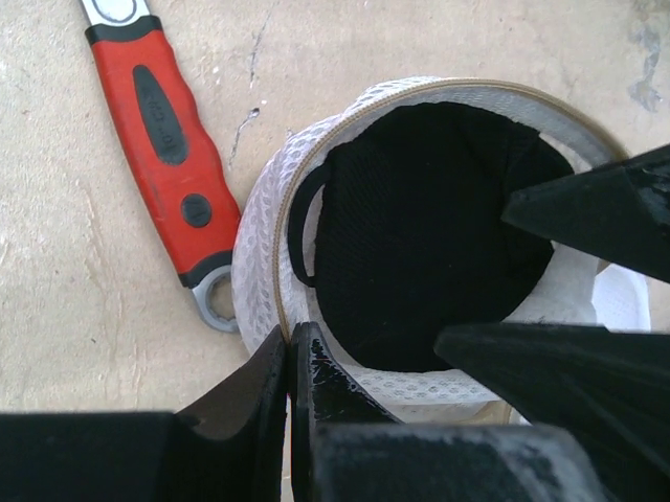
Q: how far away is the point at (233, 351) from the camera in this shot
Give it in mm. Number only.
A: 210
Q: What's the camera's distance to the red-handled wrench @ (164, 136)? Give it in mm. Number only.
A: 178
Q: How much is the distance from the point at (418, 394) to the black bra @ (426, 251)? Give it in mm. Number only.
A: 55
